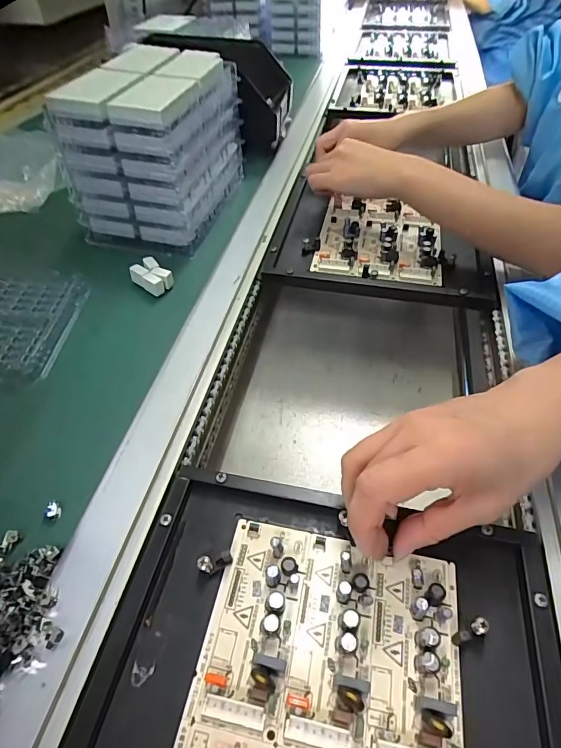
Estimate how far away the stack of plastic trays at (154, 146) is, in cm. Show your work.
Opposite edges: (142, 44), (144, 242)
Physical span ≈ 22.4 cm
Span in pixels = sqrt((144 - 142)^2 + (242 - 44)^2) = 198 px
Focal length ≈ 430 px
Distance = focal length * physical span / span in pixels = 430 * 22.4 / 198 = 48.6 cm
